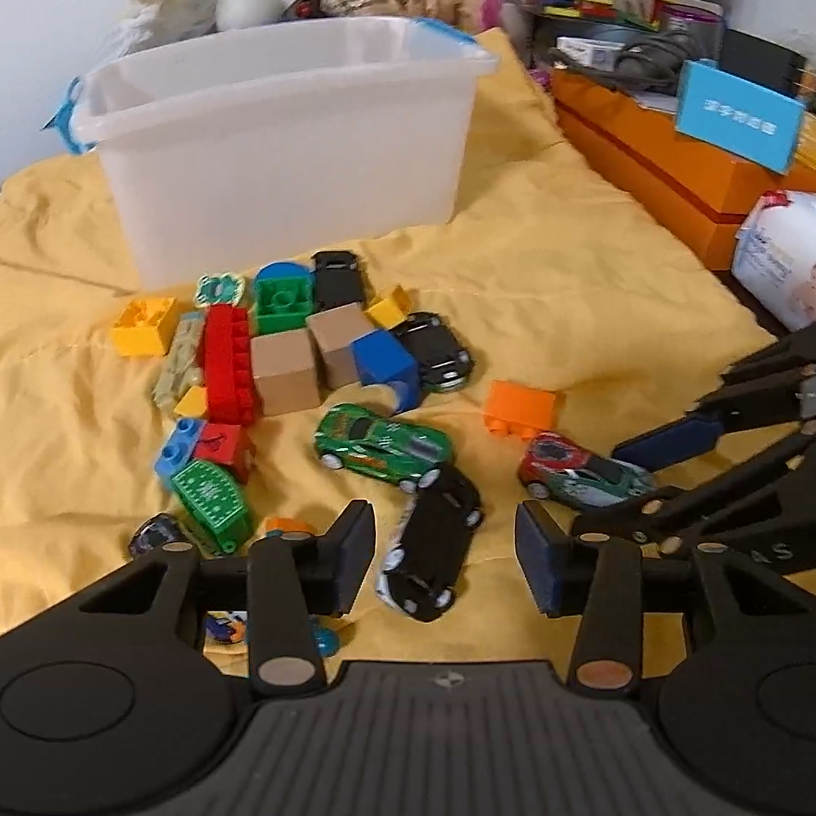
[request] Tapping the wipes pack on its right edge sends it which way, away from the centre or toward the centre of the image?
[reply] toward the centre
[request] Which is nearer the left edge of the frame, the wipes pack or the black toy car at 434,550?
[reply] the black toy car
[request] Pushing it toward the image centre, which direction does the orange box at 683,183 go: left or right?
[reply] left
